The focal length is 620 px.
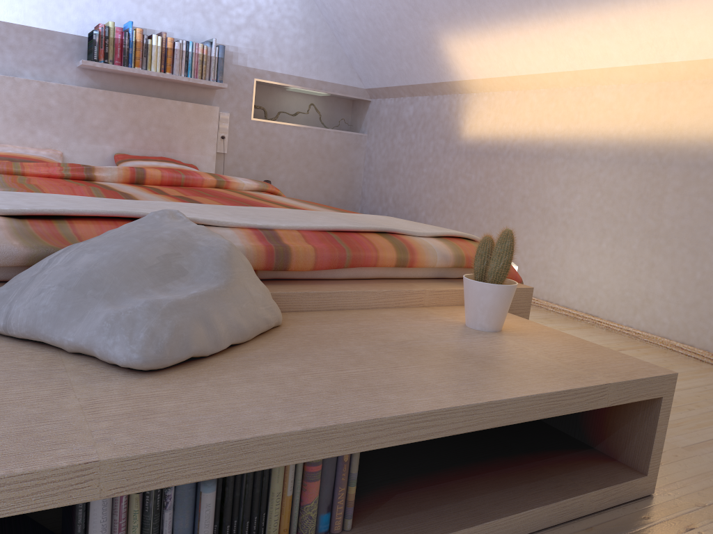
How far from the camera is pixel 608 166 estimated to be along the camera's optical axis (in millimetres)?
3175

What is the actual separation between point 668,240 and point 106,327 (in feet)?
8.67

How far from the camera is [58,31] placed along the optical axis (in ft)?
12.5

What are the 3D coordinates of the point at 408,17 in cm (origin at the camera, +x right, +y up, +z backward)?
(33, 161, -397)

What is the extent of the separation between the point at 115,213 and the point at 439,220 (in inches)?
119

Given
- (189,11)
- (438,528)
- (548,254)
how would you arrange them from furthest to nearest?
(189,11) > (548,254) > (438,528)

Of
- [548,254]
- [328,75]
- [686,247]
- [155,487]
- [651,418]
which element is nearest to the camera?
[155,487]

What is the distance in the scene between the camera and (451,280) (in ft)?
6.63

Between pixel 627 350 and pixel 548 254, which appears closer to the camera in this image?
pixel 627 350

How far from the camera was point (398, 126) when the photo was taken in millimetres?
4742

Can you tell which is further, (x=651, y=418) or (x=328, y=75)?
(x=328, y=75)

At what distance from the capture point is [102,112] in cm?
395

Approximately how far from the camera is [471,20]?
3.57 meters

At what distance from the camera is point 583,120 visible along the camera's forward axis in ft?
10.9

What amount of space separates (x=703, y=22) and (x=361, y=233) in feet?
6.00

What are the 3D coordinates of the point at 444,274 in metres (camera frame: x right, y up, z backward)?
(0.29, -0.03, -2.02)

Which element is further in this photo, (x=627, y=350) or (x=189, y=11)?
(x=189, y=11)

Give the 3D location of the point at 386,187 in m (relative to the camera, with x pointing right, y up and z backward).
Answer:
(0.23, 0.63, -4.88)

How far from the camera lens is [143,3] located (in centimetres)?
404

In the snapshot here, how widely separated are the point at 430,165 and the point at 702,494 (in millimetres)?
3193

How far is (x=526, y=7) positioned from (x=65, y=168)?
8.10ft

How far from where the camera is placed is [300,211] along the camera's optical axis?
225cm

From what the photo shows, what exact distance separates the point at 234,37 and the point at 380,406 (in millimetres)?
3949
